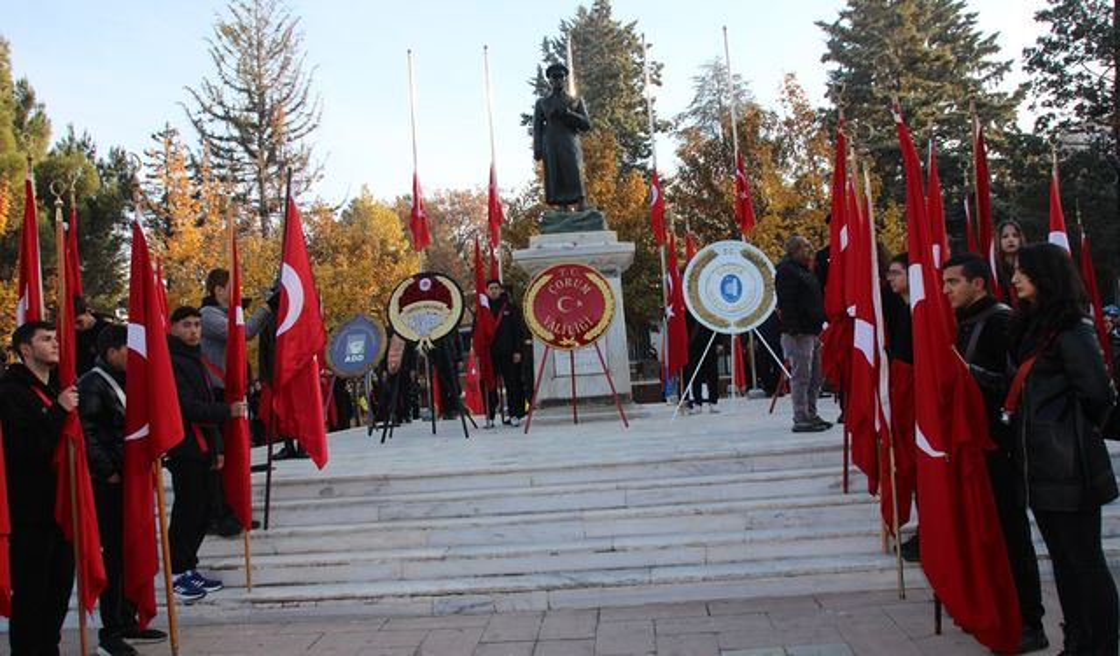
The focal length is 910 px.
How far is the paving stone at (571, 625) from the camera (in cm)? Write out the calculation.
Endpoints: (539, 626), (597, 627)
Physical size ≈ 33.0 cm
Apparent size = √((597 − 539)² + (627 − 626)²) = 58 px
Depth = focal length × physical size ÷ apparent size = 910 × 33.0 ÷ 58 = 517.8 cm
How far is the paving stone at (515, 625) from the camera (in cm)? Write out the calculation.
Endpoints: (484, 628), (540, 626)
Physical size ≈ 32.0 cm
Apparent size = √((540 − 484)² + (628 − 626)²) = 56 px
Depth = focal length × physical size ÷ apparent size = 910 × 32.0 ÷ 56 = 520.0 cm
